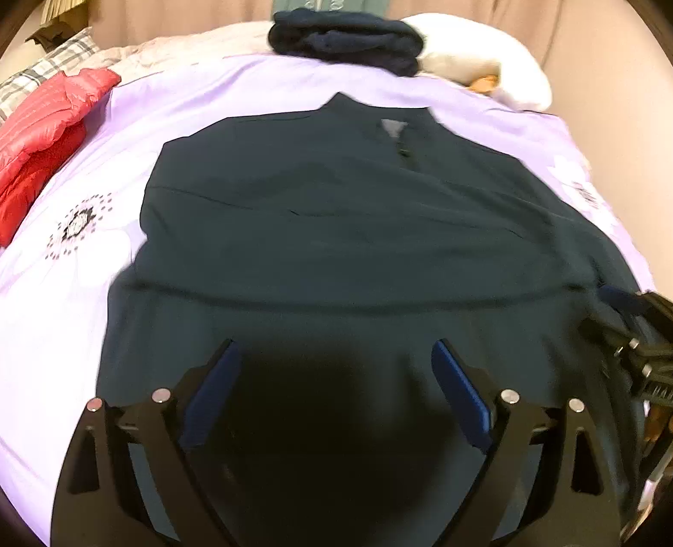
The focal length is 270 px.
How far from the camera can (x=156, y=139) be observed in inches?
11.27

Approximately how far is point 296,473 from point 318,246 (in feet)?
0.454

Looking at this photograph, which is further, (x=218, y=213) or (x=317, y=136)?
(x=317, y=136)

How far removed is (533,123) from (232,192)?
29.43 inches

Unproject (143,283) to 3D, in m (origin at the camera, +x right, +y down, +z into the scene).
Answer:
(-0.129, 0.007, 0.143)

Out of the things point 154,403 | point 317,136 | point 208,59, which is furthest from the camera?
point 208,59

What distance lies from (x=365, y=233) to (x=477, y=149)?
303mm

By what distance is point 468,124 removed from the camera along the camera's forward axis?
43.5 centimetres

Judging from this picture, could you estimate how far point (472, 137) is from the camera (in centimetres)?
40.6

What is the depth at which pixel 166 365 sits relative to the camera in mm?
119

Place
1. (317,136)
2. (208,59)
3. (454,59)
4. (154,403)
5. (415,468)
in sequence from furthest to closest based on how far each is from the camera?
(454,59)
(208,59)
(317,136)
(415,468)
(154,403)

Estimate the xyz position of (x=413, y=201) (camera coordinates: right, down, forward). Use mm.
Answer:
(69, -64, 222)

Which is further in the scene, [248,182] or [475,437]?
[248,182]

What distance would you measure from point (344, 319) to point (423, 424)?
0.252ft

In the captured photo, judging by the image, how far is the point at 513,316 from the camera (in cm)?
16.1

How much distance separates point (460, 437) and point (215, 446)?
136 mm

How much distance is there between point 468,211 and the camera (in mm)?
223

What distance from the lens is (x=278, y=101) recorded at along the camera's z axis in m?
0.368

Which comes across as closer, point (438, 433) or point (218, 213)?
point (438, 433)

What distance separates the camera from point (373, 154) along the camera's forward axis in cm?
27.8

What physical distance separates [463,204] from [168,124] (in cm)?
43.4

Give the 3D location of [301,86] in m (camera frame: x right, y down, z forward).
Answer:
(-0.061, -0.331, 0.381)

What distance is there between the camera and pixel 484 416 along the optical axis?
6.2cm
